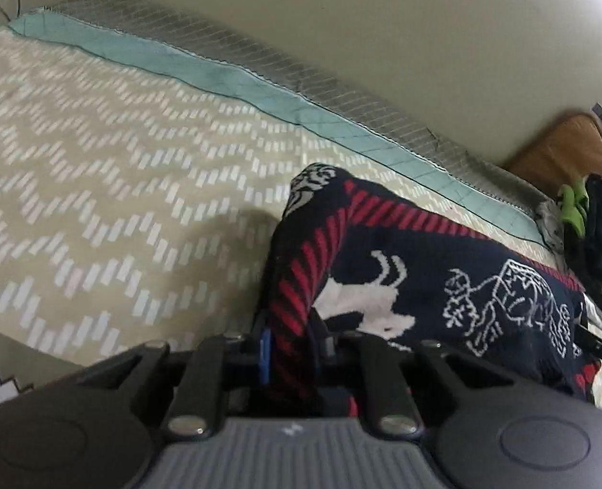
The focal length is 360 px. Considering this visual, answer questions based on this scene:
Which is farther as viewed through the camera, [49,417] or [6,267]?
[6,267]

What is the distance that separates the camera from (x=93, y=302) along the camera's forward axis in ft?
0.451

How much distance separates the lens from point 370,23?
377mm

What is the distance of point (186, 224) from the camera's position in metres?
0.190

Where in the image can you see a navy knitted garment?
[451,280]

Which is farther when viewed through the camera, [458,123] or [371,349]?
[458,123]

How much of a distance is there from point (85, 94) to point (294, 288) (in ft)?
0.736

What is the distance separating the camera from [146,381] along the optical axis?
0.073 metres

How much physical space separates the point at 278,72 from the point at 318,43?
64mm

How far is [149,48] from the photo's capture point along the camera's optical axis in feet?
1.004

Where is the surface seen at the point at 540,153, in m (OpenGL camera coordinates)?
(0.392, 0.143, -0.471)

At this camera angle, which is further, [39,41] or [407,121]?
[407,121]

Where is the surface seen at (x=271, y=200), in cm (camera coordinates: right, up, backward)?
(-2.0, 2.9, -23.7)

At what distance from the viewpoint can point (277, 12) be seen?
37.0 centimetres

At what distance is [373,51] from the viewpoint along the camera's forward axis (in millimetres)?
404

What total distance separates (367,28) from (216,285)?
37.9 cm

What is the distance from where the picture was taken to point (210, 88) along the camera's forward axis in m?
0.298

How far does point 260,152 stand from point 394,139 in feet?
0.781
